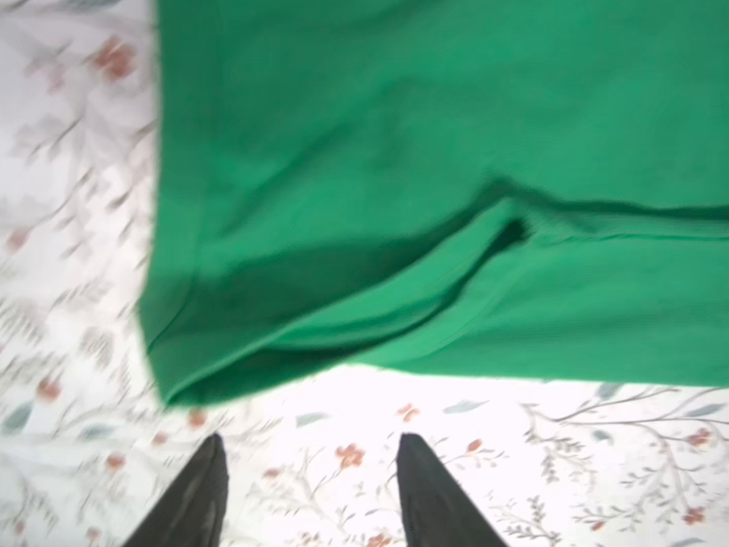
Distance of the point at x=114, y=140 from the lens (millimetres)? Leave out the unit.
141
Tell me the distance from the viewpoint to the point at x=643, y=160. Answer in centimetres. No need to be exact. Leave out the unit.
19
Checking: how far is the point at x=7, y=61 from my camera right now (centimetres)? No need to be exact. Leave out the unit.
12
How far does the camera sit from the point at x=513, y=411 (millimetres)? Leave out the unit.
241
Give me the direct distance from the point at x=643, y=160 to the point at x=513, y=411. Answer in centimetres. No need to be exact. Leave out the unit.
15
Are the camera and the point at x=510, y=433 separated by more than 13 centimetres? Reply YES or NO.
YES.
